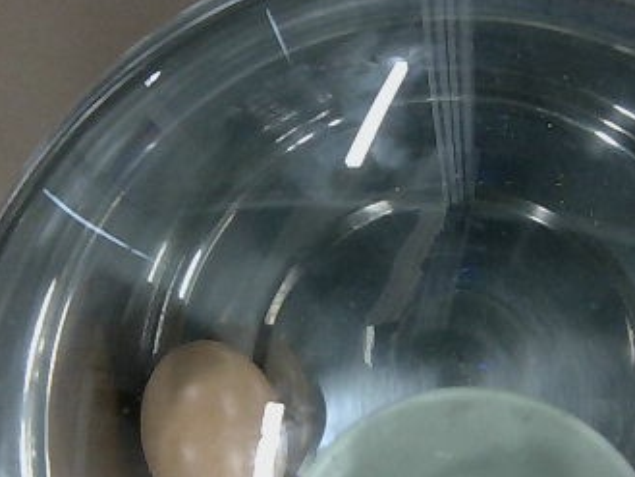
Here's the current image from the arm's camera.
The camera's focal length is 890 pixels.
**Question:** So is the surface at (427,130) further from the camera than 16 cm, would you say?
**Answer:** Yes

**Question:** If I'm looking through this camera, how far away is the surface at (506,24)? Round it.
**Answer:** 20 cm

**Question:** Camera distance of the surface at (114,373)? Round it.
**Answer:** 23 cm

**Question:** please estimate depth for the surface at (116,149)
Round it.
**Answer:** 20 cm

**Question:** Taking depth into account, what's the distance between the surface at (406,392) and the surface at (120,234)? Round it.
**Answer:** 11 cm

